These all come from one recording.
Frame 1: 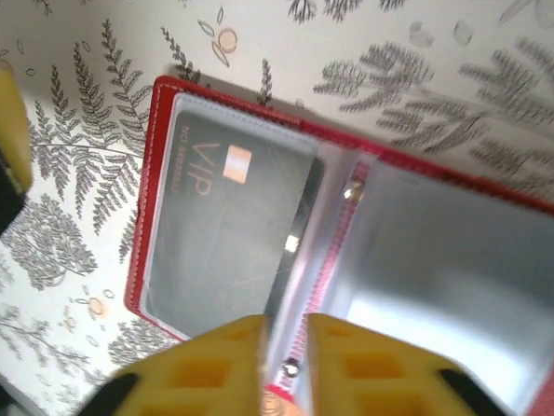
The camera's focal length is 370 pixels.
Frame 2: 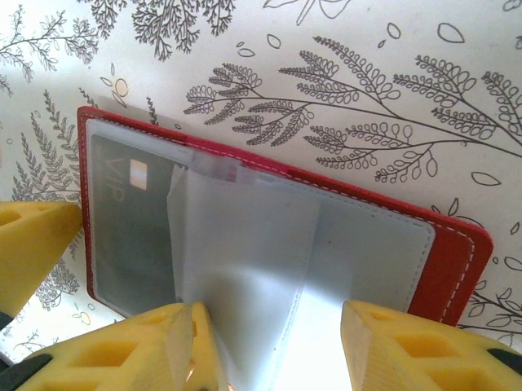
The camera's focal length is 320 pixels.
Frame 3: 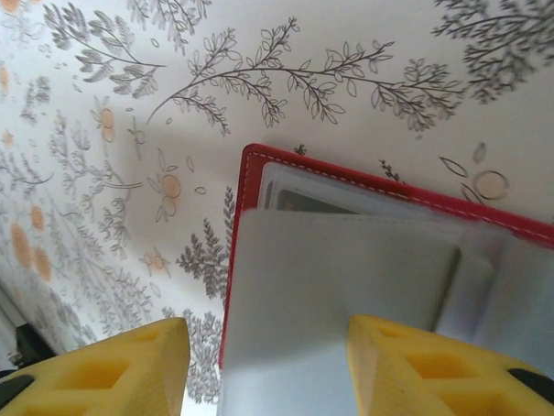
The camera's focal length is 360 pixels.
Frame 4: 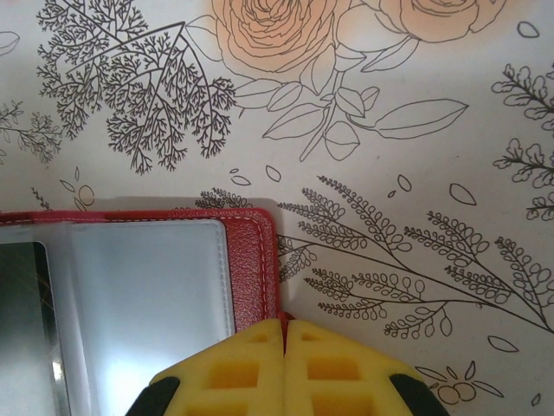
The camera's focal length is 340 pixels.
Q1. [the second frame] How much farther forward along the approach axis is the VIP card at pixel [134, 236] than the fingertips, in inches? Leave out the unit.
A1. 2.0

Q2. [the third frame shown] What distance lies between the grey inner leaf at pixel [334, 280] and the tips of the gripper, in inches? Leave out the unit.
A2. 0.9

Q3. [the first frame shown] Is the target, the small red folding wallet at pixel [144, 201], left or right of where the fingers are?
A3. left

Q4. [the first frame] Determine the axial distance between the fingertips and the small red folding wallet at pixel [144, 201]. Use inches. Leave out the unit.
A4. 2.4

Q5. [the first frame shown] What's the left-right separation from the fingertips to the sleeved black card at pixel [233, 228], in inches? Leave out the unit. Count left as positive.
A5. +0.7

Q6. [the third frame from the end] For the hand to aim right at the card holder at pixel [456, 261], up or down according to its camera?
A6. up

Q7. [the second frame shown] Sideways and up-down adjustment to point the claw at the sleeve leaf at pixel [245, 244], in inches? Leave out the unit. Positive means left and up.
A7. +0.3, +0.3

